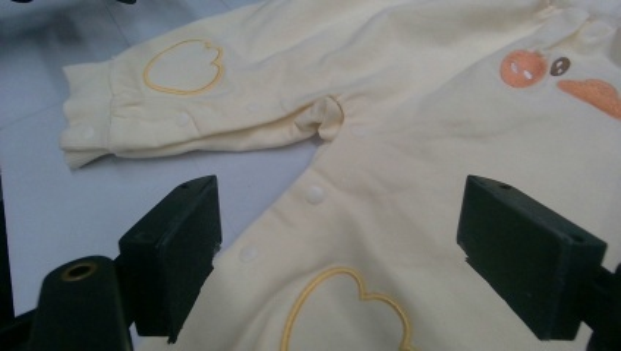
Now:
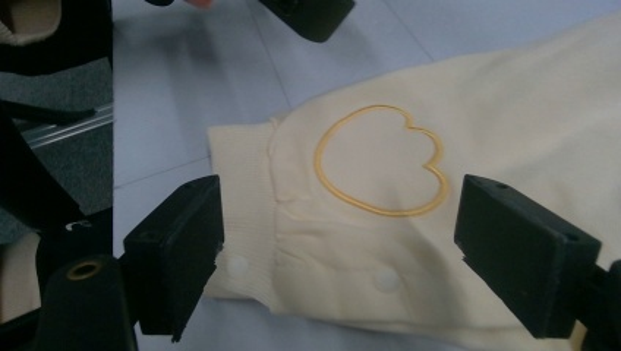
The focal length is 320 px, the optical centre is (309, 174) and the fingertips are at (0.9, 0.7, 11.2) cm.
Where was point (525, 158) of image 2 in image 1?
[276, 50]
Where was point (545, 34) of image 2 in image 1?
out of view
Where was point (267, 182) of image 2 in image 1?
[106, 87]
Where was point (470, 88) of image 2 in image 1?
[248, 21]
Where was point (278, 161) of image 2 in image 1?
[114, 74]
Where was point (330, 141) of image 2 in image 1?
[155, 62]
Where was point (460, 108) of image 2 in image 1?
[240, 33]
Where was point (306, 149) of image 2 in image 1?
[137, 69]
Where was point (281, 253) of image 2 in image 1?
[115, 117]
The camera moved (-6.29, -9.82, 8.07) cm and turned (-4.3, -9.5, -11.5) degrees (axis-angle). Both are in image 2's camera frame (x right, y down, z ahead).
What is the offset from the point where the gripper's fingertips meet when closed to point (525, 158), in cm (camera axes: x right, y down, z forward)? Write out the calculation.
Same point in image 1: (276, 50)
Lens distortion: small
With the camera's turn undone = (276, 50) rotated by (4.3, 9.5, 11.5) degrees = (357, 22)
Disparity in x = 357 - 525 = -168 px
Pixels from centre = 357 - 309 = 48 px
Depth = (focal length * move right - pixels from centre * move ahead) / disparity = (320 * (-6.29) - 48 * 8.07) / (-168) = (-2012.8 - 387.36) / (-168) = -2400.16 / (-168) = 14.3 cm
Right of the camera = (x - centre x) * depth / focal length = (525 - 309) * 14.3 / 320 = 9.7 cm
Down from the camera = (y - centre y) * depth / focal length = (158 - 174) * 14.3 / 320 = -0.7 cm
Offset = (right, down, depth) - fingertips = (9.7, -0.7, 14.3) - (0.9, 0.7, 11.2) = (8.8, -1.4, 3.1) cm
Would the fingertips close on that exact spot? no
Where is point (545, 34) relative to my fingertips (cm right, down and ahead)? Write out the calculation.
Same point in image 1: out of view, so can't triangulate
Depth by eye ≈ 19.7 cm
Right of the camera ≈ 14.7 cm
Down from the camera ≈ -8.8 cm
Offset = (right, down, depth) - fingertips = (14.7, -8.8, 19.7) - (0.9, 0.7, 11.2) = (13.8, -9.5, 8.5) cm
Would the fingertips close on that exact spot? no
